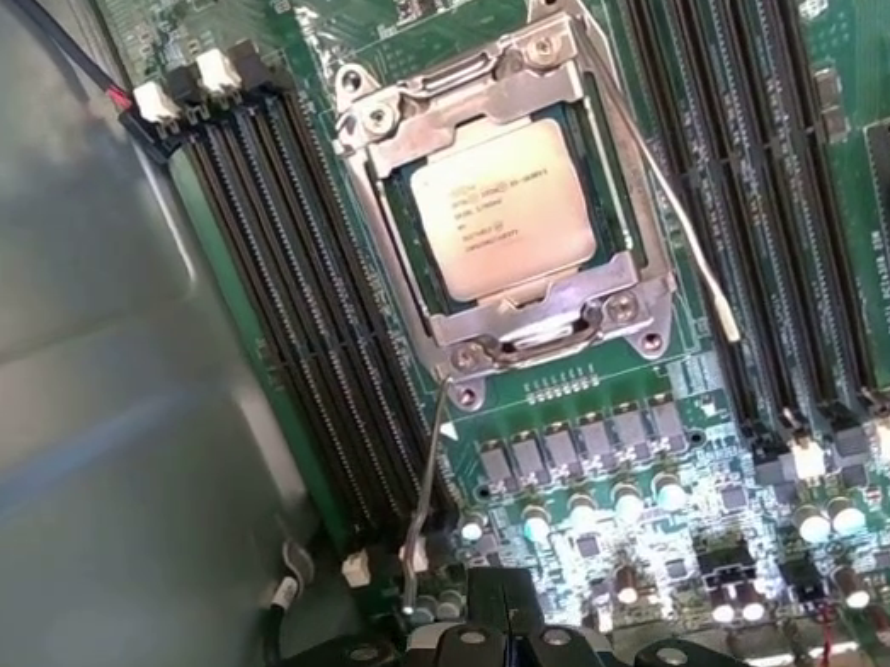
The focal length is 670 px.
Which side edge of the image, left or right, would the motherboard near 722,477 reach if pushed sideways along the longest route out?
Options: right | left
left

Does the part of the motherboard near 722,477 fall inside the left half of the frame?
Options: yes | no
no

